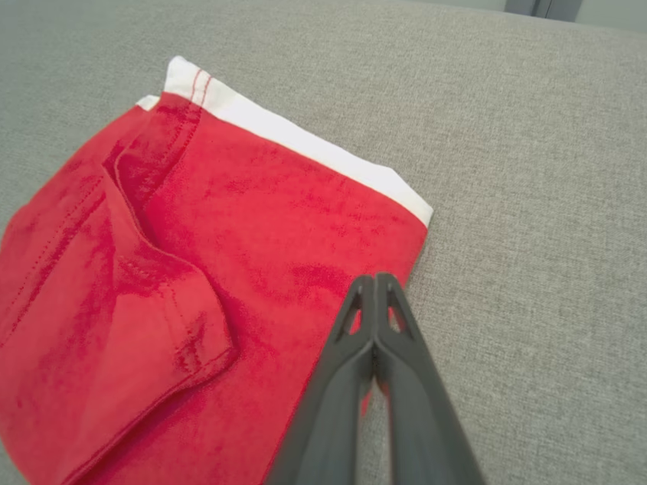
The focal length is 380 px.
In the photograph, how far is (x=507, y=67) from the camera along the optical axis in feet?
0.800

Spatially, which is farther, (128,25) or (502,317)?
(128,25)

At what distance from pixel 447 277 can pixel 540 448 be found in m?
0.080

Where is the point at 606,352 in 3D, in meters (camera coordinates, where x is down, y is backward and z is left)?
(0.047, -0.149, -0.121)

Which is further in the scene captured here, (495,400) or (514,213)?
(514,213)

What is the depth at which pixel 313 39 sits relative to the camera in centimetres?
28.7

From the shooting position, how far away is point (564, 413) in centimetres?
14.2

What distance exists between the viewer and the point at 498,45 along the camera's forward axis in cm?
26.0

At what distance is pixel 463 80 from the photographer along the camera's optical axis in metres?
0.241

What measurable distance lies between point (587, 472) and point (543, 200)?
0.409 feet

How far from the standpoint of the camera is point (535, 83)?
23.3cm

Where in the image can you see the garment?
(176,287)

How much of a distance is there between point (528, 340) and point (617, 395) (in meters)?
0.040

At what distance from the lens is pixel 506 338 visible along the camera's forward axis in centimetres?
15.9

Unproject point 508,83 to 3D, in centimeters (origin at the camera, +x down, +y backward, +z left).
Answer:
(-10.3, -23.6, -11.9)

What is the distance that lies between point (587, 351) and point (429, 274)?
0.075 meters

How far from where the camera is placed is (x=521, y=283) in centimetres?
16.8
